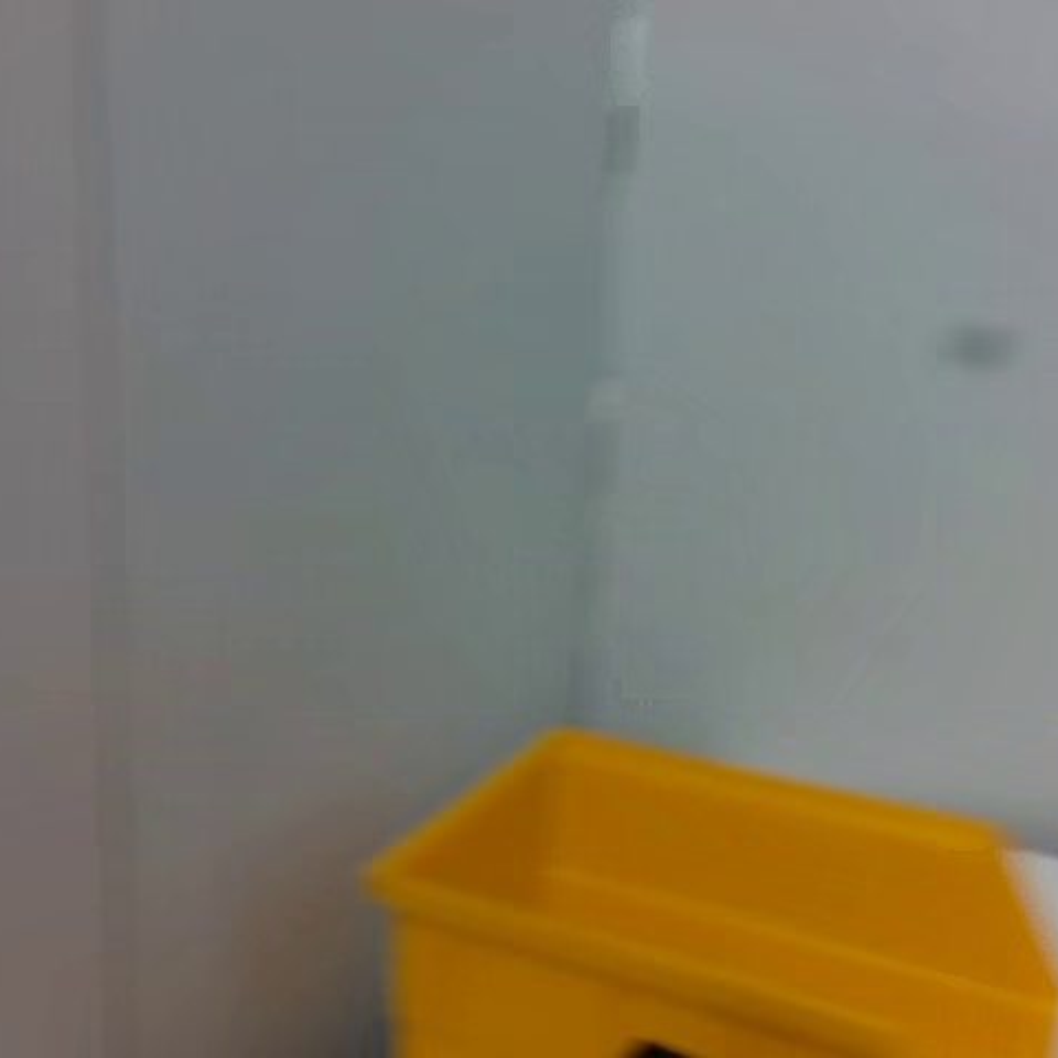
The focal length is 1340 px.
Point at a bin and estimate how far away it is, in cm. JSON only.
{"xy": [618, 902], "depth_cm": 55.0}
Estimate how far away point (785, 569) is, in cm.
74.8
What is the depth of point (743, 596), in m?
0.760
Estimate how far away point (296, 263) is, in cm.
47.9
